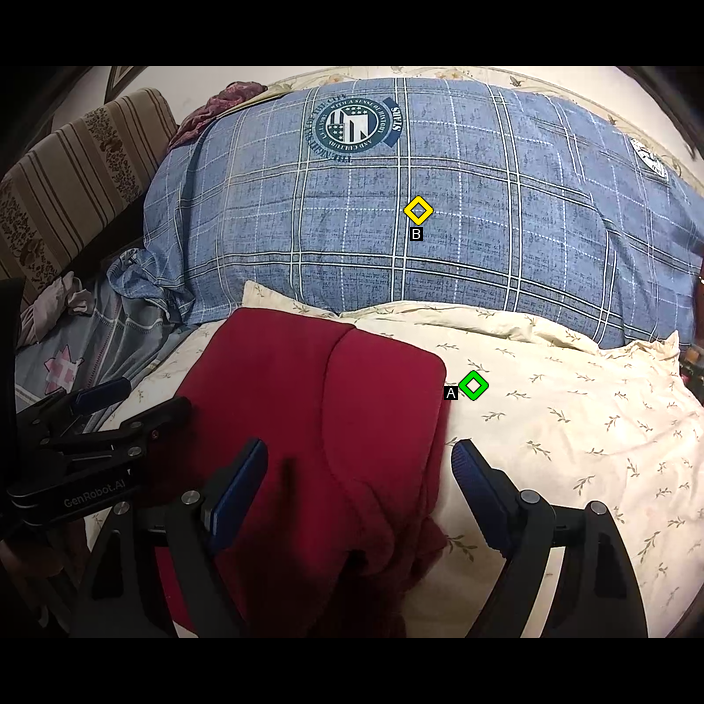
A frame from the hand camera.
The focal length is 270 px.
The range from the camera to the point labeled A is 24 centimeters.
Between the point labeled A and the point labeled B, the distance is 24 centimeters.
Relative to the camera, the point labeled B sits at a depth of 31 centimeters.
